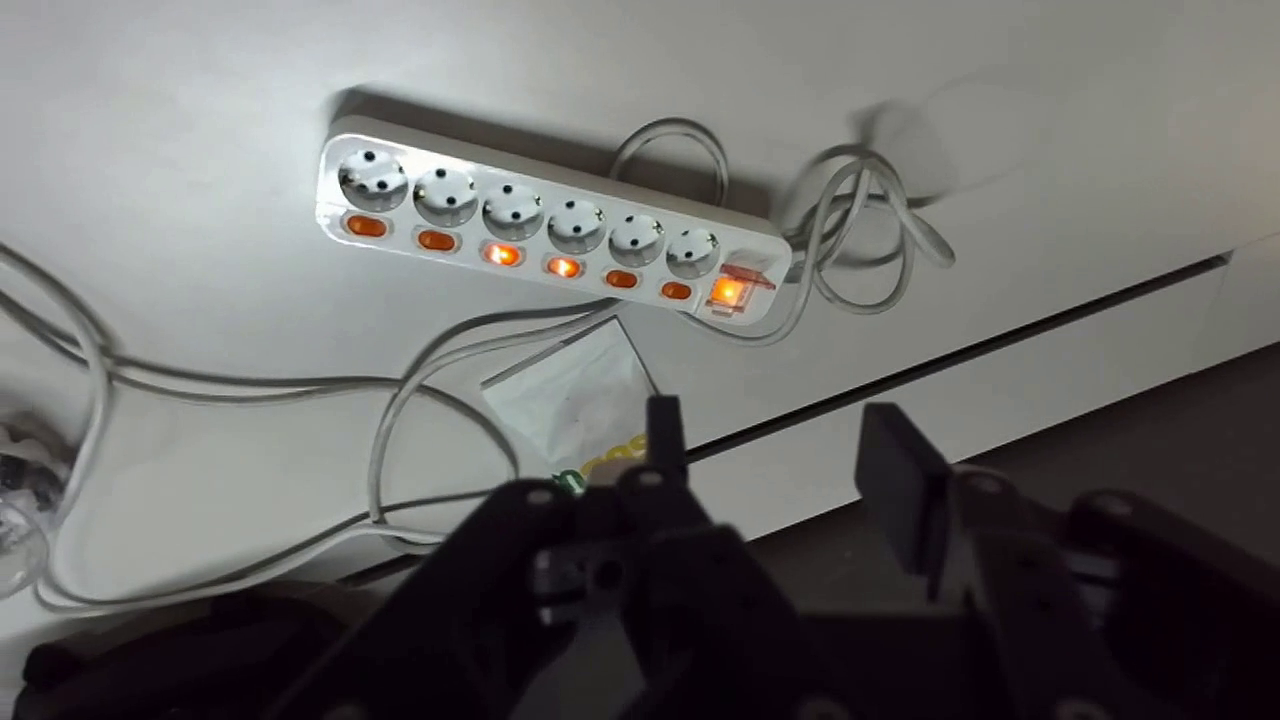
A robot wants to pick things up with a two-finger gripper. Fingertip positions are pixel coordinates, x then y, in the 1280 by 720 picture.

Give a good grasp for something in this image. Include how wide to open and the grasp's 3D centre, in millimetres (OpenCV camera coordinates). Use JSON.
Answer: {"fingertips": [[526, 300], [534, 353]], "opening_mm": 50, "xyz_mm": [-88, -28, 565]}

